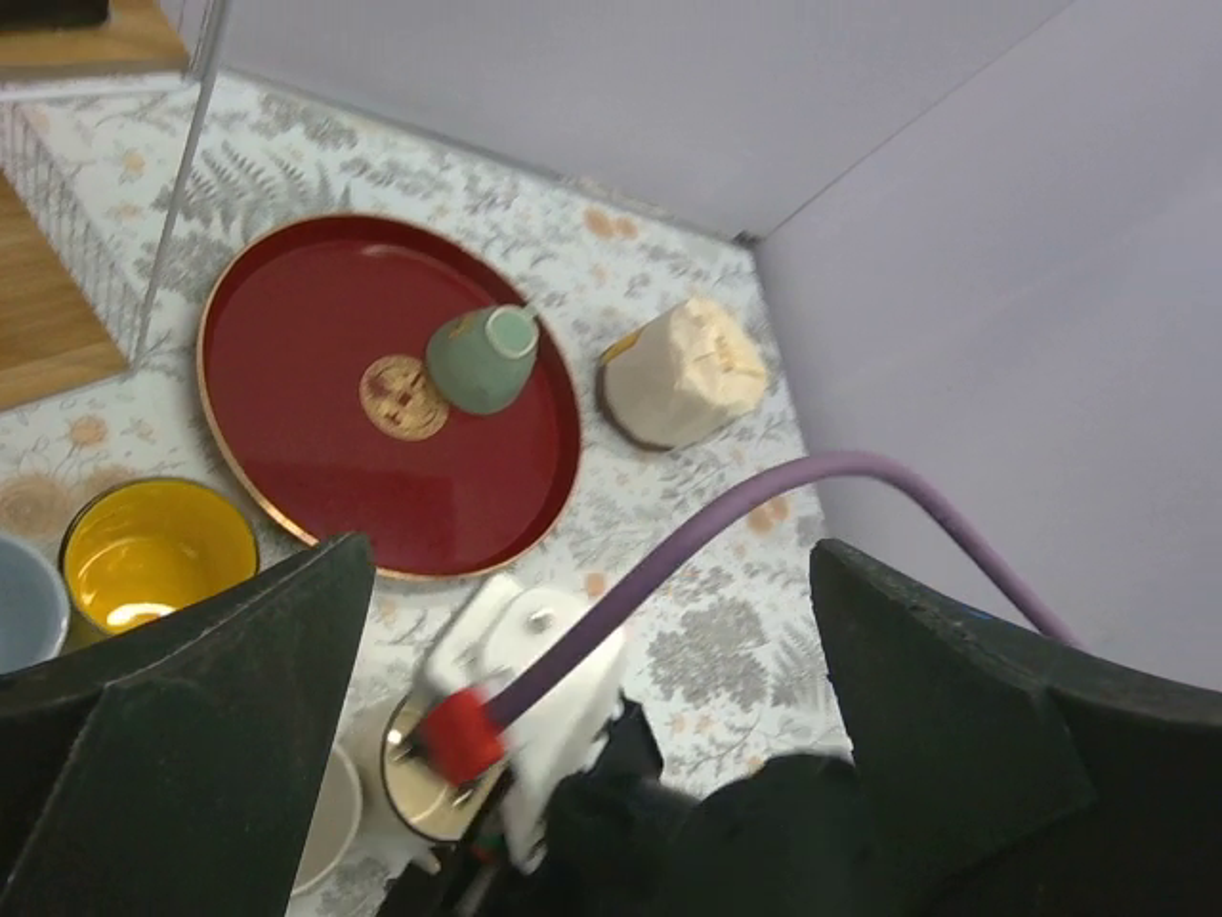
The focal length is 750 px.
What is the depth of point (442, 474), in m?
0.574
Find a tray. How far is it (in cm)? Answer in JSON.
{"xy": [329, 421], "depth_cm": 53.7}
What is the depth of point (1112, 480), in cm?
66.1
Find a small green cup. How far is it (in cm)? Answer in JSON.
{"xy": [482, 354], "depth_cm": 57.5}
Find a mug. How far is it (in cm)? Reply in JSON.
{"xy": [31, 587], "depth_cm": 33.4}
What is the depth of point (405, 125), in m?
0.697
